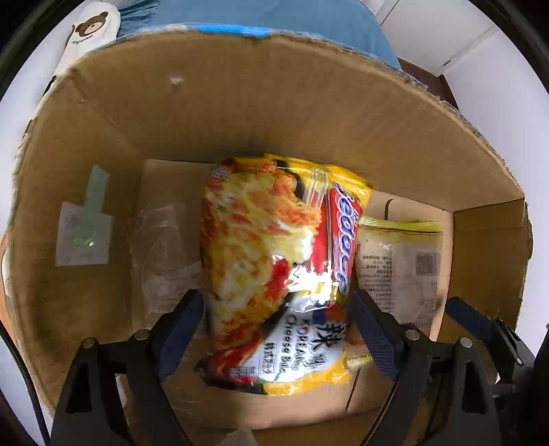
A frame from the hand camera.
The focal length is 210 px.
What's the range from the camera to the open cardboard box near x=240, y=113? Answer in a sentence. -> The camera is 0.082 m from the open cardboard box near x=240, y=113.
Give me the range from the camera to the barcode near x=426, y=264. Tell me briefly. -> Looks like 0.133 m.
Estimate the distance from the camera to pixel x=301, y=98. Tell me briefly. -> Around 0.069 m.
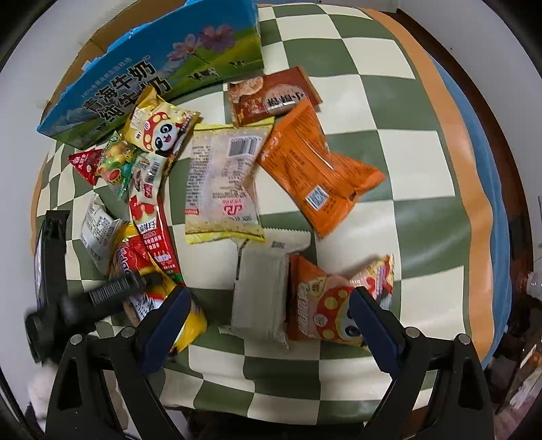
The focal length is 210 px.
What's the range from the camera to the red panda packet near x=332, y=305? Answer in a sentence. -> The camera is 0.146 m from the red panda packet near x=332, y=305.
Give me the range from the camera to the pale yellow packet near x=224, y=183. Tell me briefly. -> Looks like 0.179 m.
Estimate the distance from the camera to the blue milk carton box near x=152, y=68. Tell me briefly. -> Around 0.146 m.
